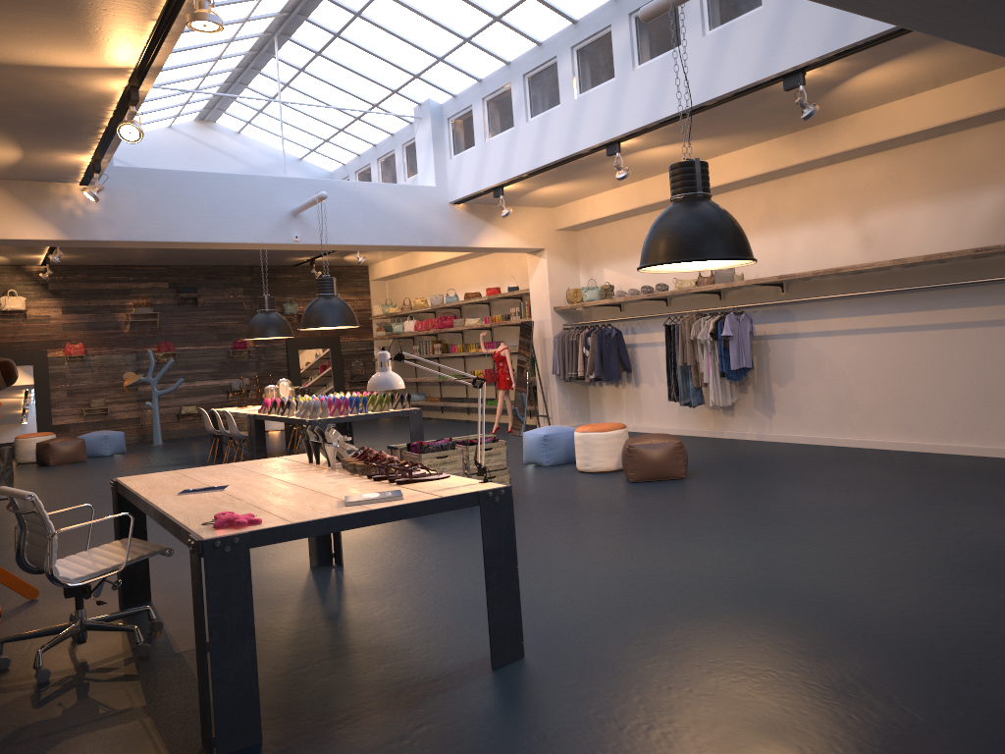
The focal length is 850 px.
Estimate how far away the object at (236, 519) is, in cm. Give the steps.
Opposite edges: (203, 522), (261, 521)
True span: about 22.1 cm
Span in pixels = sqrt((261 - 203)^2 + (522 - 521)^2) = 58 px
Depth = focal length * true span / span in pixels = 850 * 22.1 / 58 = 323.9 cm
